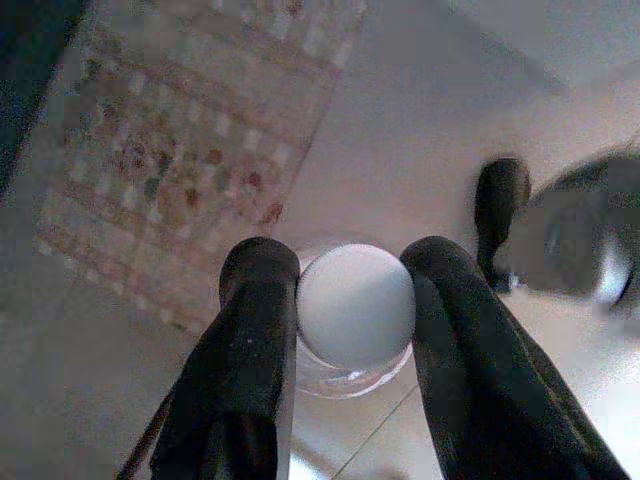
* **depth of the point at [308, 149]:** 63.5 centimeters
* **3D distance between the point at [308, 149] and the point at [191, 169]:** 20.1 centimeters
* **nearest pick (the point at [596, 362], the point at [10, 412]):** the point at [596, 362]
* **the point at [223, 39] camera distance:** 62.3 centimeters
* **estimated depth of the point at [143, 211]:** 70.2 centimeters
* **3D dist the point at [143, 211] to the point at [596, 362]:** 76.3 centimeters
